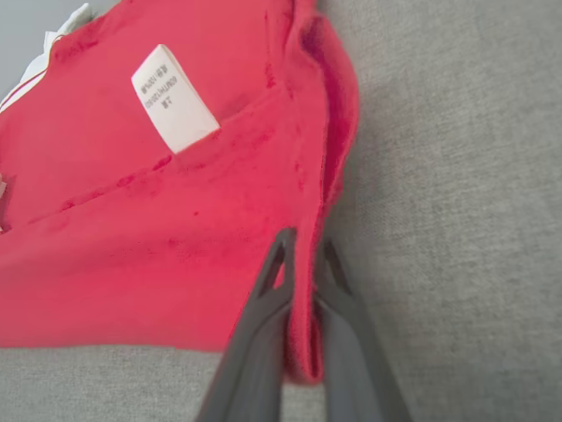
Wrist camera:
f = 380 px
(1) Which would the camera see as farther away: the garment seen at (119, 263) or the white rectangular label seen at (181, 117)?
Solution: the garment
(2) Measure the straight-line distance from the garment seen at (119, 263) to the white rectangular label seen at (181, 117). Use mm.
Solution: ~70 mm
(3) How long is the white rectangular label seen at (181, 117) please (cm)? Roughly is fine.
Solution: ~3 cm
